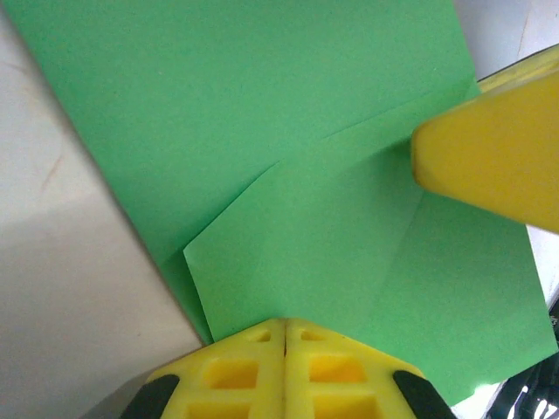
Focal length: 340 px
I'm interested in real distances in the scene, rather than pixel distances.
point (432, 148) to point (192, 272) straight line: 5.9 cm
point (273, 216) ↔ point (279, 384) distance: 3.7 cm
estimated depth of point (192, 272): 7.5 cm
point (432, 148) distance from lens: 7.5 cm
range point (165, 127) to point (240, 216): 2.6 cm
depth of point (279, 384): 6.1 cm
